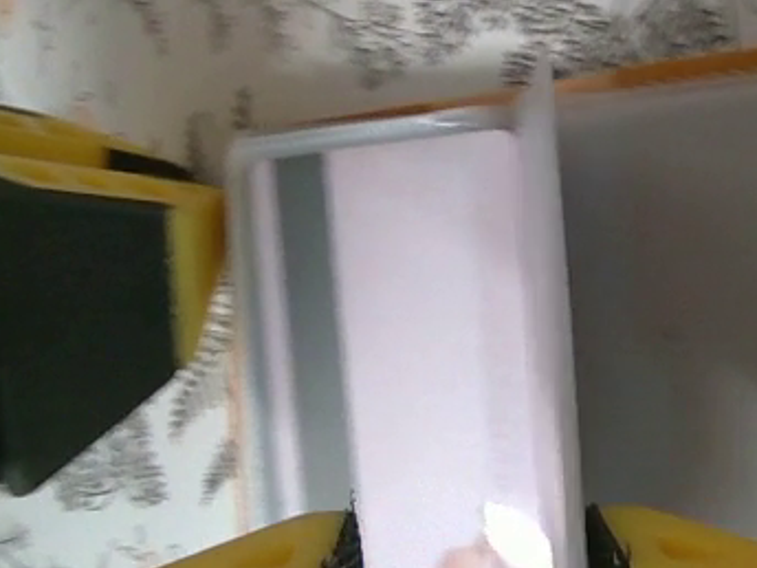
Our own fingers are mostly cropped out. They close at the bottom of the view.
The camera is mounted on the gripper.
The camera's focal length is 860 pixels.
**Question:** The whitish credit card at (x=417, y=331), left or right of the fingertips, and how much? Use inches.
**Answer:** left by 0.3 inches

**Question:** What is the depth value of the whitish credit card at (x=417, y=331)? Use inches.
**Answer:** 5.7 inches

